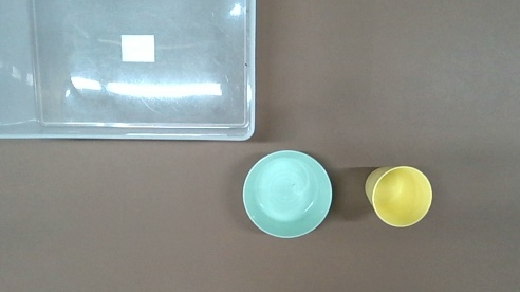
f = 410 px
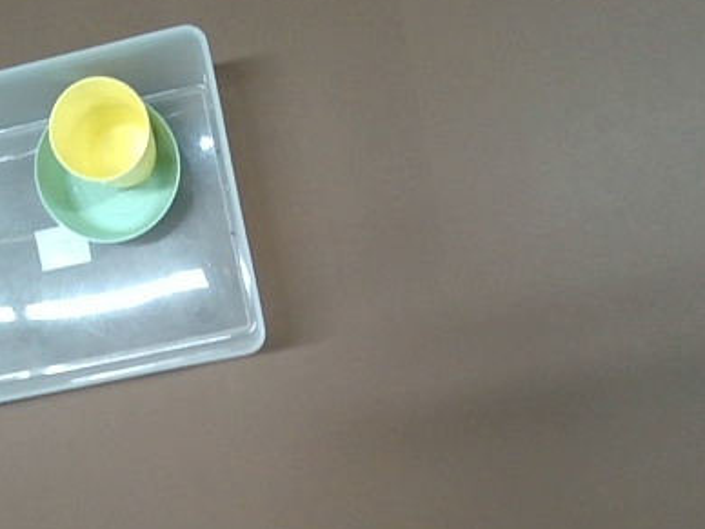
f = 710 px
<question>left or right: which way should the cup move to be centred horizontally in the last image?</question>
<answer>Right.</answer>
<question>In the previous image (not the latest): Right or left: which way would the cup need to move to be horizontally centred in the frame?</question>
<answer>Left.</answer>
